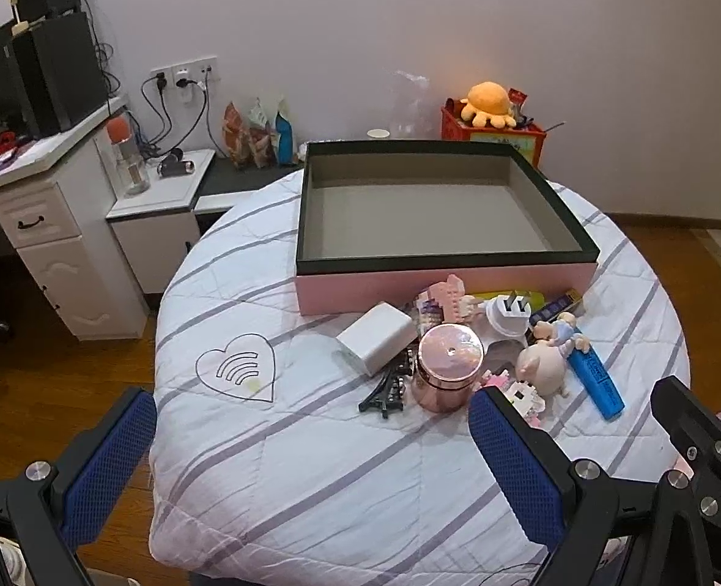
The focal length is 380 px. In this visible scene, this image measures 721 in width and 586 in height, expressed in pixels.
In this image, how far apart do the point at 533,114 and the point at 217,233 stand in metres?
1.373

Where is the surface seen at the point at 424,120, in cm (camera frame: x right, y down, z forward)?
(23.4, -58.5, 118.4)

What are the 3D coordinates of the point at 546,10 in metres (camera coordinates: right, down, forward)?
(0.732, -1.008, 0.967)

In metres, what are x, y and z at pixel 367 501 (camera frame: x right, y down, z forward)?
(0.008, 0.132, 0.213)

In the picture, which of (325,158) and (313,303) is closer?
(313,303)

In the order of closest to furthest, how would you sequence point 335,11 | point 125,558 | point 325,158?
1. point 325,158
2. point 125,558
3. point 335,11

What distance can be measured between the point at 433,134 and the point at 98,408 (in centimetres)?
150.5

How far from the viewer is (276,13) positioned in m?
0.945

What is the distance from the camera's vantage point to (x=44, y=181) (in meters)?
0.690

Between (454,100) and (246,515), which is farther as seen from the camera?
(454,100)

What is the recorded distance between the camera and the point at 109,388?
102.7 centimetres

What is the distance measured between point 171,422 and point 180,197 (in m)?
0.943

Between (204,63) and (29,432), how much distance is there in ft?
4.690

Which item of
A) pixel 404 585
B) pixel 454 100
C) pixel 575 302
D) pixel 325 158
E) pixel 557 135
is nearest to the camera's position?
pixel 404 585

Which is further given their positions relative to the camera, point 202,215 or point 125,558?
point 202,215

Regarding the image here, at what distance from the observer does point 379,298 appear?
320 mm

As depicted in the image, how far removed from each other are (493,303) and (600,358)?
0.127 metres

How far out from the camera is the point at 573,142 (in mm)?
1360

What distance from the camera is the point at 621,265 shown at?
1.236 feet

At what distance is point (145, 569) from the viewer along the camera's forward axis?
65.8cm

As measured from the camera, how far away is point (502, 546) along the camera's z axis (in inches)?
7.37

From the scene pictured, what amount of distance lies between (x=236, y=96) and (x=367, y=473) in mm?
1276

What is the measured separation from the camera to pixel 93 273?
3.078ft
